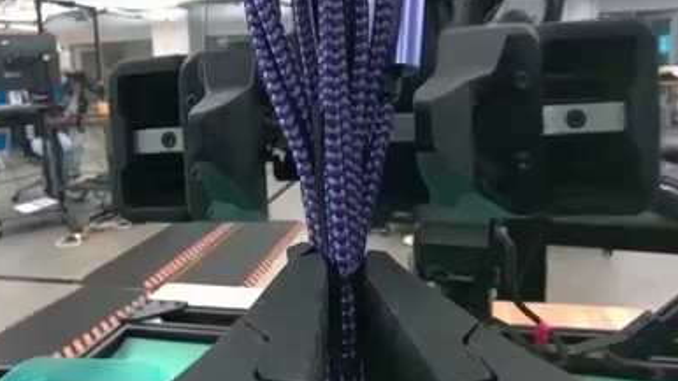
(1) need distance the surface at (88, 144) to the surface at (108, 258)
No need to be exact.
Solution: 163 centimetres
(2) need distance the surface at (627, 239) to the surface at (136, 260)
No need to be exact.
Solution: 309 centimetres
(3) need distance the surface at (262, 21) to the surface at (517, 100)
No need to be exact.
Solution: 10 centimetres
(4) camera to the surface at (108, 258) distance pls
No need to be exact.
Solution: I'd estimate 347 centimetres.
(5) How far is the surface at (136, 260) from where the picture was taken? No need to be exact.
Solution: Roughly 343 centimetres from the viewpoint.
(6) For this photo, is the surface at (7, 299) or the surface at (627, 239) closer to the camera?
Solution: Closer: the surface at (627, 239)
